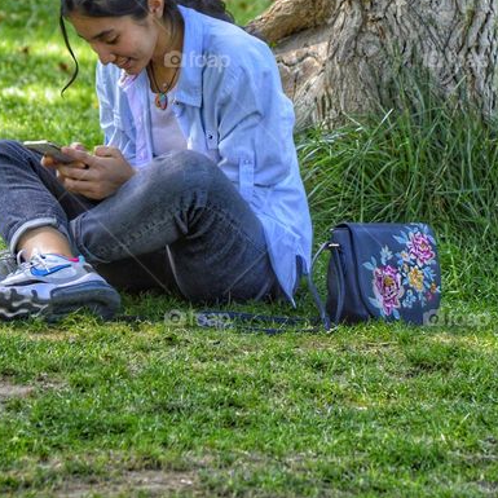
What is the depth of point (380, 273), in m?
8.578
